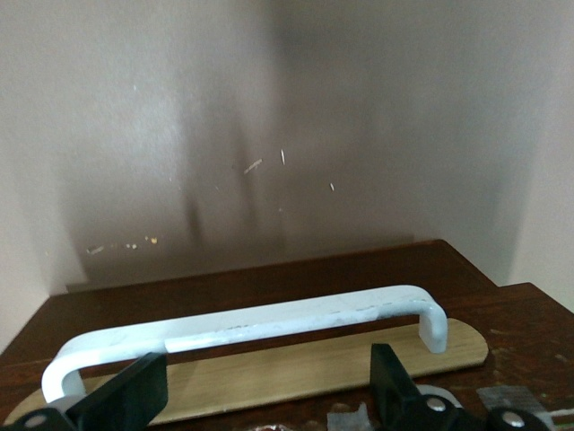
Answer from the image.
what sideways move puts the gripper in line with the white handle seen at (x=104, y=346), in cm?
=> left: 6.7
